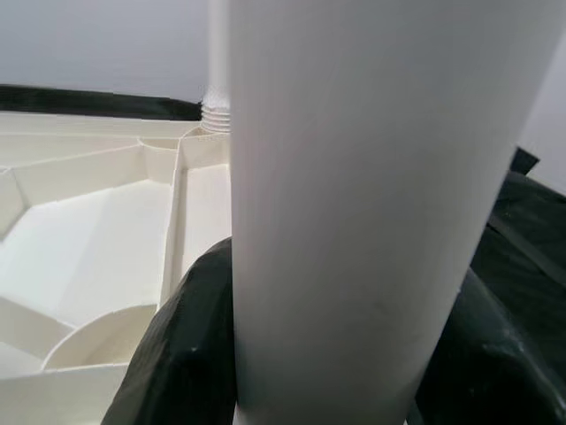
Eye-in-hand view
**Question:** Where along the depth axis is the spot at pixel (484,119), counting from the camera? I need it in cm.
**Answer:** 4.8 cm

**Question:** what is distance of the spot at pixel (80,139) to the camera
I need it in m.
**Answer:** 0.355 m

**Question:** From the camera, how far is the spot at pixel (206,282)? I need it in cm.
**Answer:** 6.4 cm

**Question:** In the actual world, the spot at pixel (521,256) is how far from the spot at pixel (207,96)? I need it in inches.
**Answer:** 15.6 in

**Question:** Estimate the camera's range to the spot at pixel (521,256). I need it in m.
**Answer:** 0.295 m

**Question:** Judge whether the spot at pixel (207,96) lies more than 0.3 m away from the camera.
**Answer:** Yes

